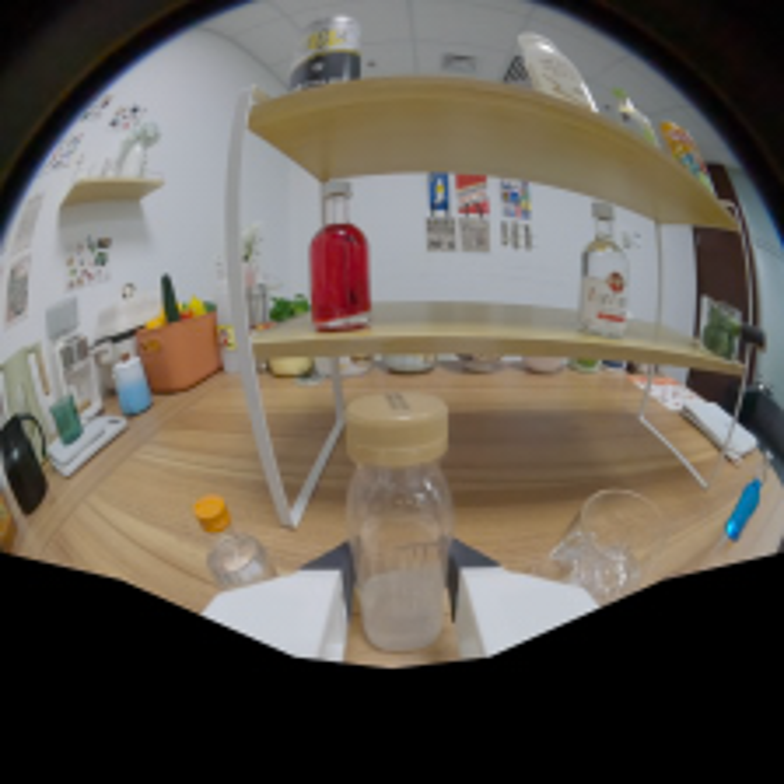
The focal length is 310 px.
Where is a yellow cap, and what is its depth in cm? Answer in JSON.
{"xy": [397, 428], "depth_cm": 9.4}
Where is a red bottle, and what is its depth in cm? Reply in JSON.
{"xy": [337, 250], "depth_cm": 16.3}
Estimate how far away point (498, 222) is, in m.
1.677
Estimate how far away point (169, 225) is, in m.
0.750
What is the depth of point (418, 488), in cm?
10.1
